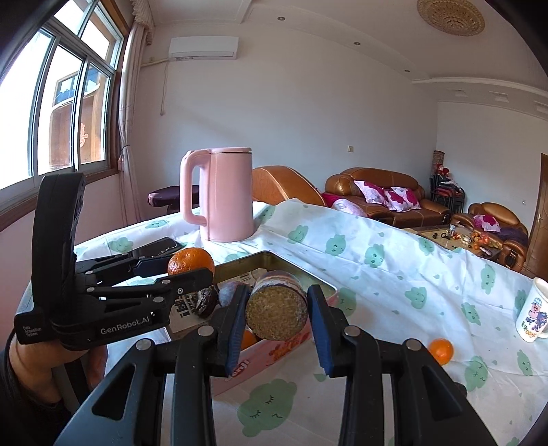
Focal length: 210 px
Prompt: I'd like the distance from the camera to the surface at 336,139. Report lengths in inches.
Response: Roughly 103.5 inches.

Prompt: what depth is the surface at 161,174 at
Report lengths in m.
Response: I'd say 2.068 metres.

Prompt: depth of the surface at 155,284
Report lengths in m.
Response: Roughly 0.130 metres from the viewpoint.

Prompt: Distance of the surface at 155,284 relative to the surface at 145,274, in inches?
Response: Estimated: 2.4 inches.

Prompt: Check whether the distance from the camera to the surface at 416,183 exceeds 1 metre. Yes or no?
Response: yes

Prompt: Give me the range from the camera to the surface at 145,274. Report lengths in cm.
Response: 17.5 centimetres from the camera.

